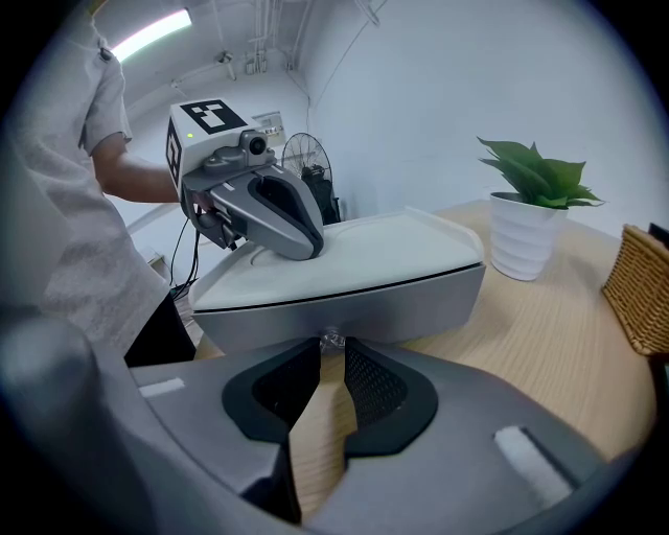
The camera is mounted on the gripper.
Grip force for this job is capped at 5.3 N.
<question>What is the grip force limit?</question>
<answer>5.3 N</answer>
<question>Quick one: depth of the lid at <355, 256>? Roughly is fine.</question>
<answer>~13 centimetres.</answer>
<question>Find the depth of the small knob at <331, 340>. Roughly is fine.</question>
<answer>~12 centimetres.</answer>
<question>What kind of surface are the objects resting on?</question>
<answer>They are on a light wood-grain tabletop.</answer>
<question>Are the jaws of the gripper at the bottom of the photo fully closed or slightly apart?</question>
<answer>Slightly apart</answer>
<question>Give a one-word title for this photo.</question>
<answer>Grippers</answer>
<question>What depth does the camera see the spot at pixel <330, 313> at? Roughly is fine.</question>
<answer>~10 centimetres.</answer>
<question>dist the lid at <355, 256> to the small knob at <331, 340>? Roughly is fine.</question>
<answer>~7 centimetres.</answer>
